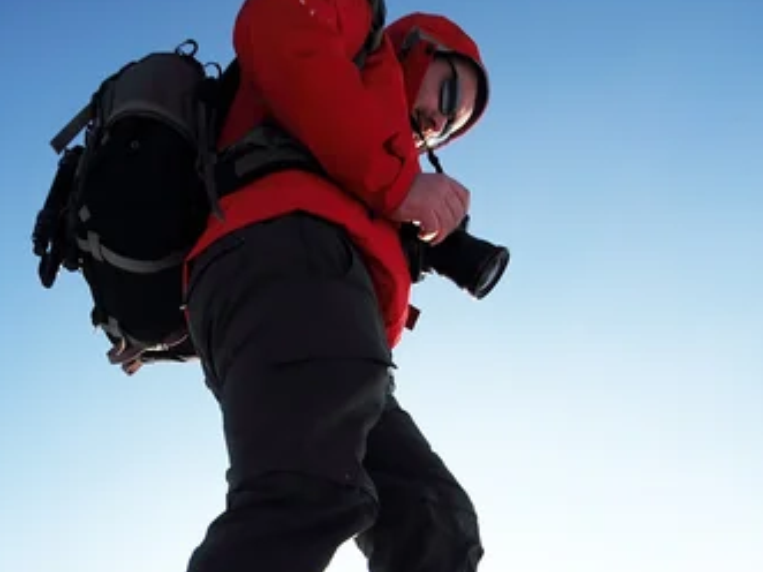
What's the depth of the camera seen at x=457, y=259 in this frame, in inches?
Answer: 65.7 inches
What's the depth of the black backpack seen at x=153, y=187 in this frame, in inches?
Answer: 59.0 inches
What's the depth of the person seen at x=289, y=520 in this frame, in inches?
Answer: 51.8 inches
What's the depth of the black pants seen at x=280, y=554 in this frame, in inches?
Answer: 51.4 inches
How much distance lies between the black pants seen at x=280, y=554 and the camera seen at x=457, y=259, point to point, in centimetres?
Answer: 59.3 centimetres
